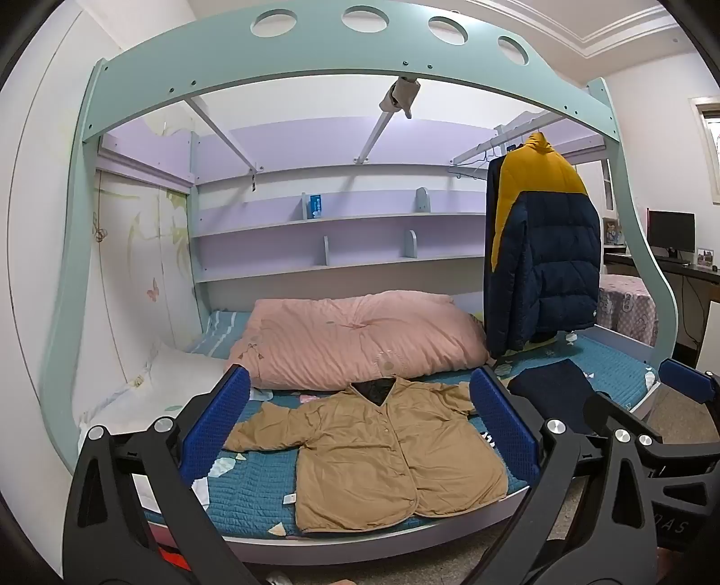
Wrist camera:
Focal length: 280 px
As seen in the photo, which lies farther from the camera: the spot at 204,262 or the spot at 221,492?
The spot at 204,262.

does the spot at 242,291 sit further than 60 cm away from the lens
Yes.

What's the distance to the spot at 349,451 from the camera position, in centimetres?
58.5 cm.

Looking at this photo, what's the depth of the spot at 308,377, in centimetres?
86.4 cm.

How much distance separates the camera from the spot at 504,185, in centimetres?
74.9 cm.

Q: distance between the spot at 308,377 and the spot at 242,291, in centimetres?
77.3 cm.

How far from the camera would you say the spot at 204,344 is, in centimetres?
111.1 cm.

